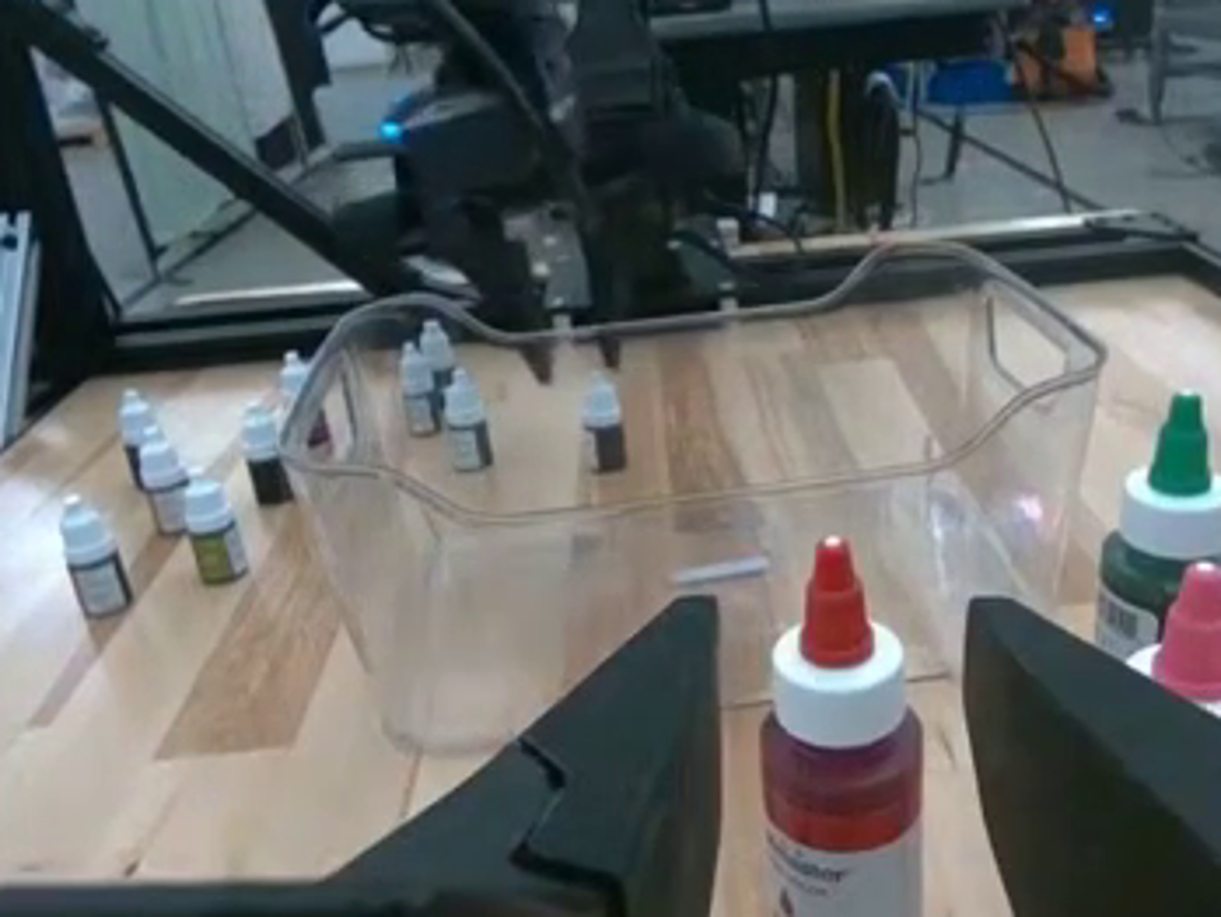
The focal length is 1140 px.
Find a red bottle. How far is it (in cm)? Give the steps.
Location: (844, 736)
Edge pixels: (764, 789), (918, 789)
Apparent size = 918 − 764 = 154 px
Real size ≈ 3.2 cm
Distance = focal length × real size / apparent size = 1140 × 3.2 / 154 = 23.7 cm
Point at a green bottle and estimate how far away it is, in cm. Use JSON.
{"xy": [1177, 502], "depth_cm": 28.6}
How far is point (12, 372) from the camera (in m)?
0.630
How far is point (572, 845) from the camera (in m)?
0.062
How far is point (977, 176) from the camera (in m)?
3.110
